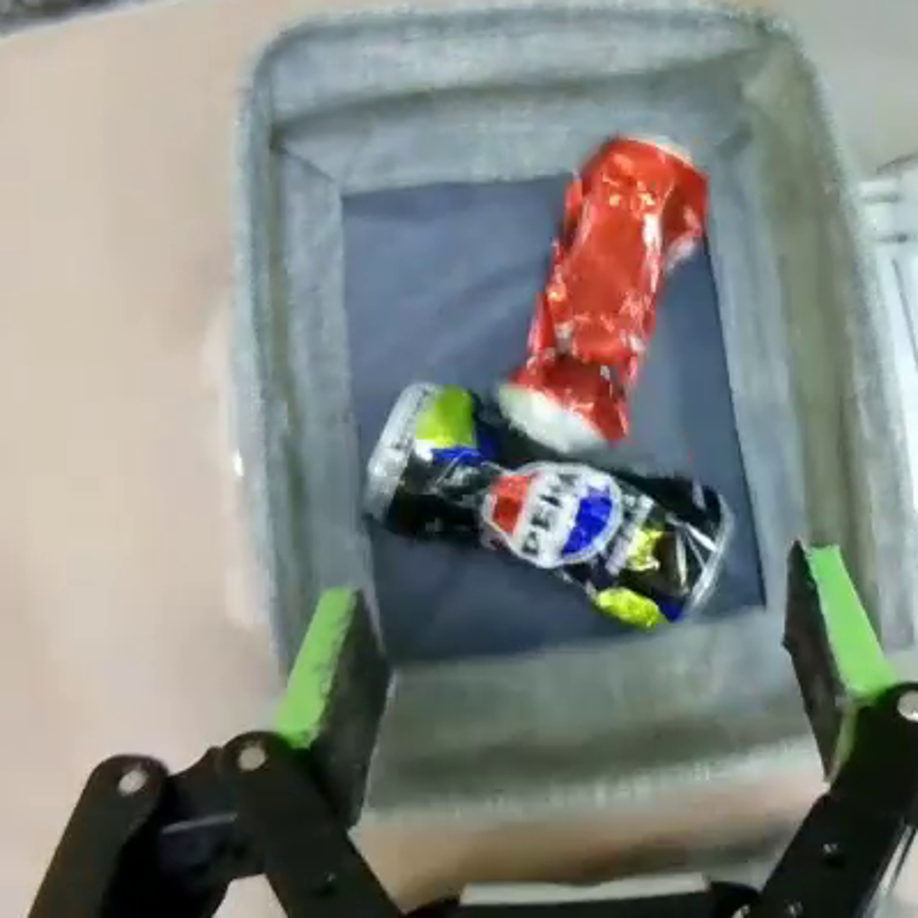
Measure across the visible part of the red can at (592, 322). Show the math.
Actual span ≈ 12.8 cm
Opposite edges: (546, 442), (663, 140)
Apparent span = √((663 - 546)² + (442 - 140)²) = 324 px
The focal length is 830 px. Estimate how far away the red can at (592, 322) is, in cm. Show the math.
Distance = focal length × actual span / apparent span = 830 × 12.8 / 324 = 32.8 cm
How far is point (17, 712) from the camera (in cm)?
29.2
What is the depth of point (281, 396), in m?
0.287
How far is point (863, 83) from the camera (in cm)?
138.4
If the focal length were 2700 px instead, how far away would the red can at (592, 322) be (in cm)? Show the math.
Distance = focal length × actual span / apparent span = 2700 × 12.8 / 324 = 106.7 cm
